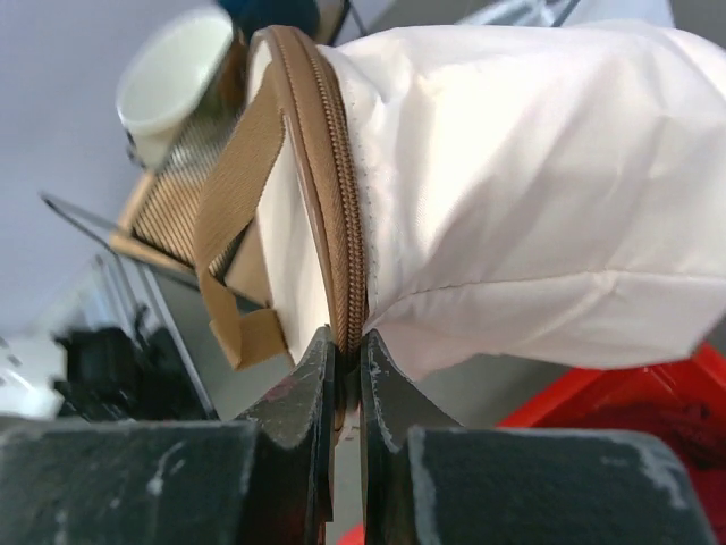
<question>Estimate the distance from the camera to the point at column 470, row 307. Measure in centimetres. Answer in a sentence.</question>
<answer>The estimated depth of the point at column 470, row 307 from the camera is 15.3 cm.</answer>
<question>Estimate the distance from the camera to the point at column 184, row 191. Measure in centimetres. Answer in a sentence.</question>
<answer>The estimated depth of the point at column 184, row 191 from the camera is 39.2 cm.</answer>
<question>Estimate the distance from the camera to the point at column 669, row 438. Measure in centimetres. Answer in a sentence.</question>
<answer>The estimated depth of the point at column 669, row 438 from the camera is 29.4 cm.</answer>
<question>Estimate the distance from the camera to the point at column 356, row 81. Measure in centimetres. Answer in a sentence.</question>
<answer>The estimated depth of the point at column 356, row 81 from the camera is 12.6 cm.</answer>
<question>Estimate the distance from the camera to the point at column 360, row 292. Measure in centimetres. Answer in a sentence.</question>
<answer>The estimated depth of the point at column 360, row 292 from the camera is 11.8 cm.</answer>
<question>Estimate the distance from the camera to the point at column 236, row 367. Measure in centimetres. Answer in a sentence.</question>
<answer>The estimated depth of the point at column 236, row 367 from the camera is 20.9 cm.</answer>
